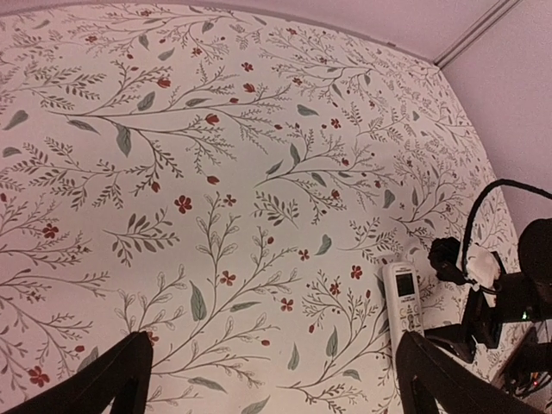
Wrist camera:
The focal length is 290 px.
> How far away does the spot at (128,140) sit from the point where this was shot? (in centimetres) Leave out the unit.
26.4
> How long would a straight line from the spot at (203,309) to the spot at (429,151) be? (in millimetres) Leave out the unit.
450
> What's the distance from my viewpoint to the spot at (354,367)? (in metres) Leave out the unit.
0.270
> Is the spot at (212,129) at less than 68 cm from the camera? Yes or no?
yes
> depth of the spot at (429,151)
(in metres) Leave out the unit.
0.469
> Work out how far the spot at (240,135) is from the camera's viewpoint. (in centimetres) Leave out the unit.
31.7
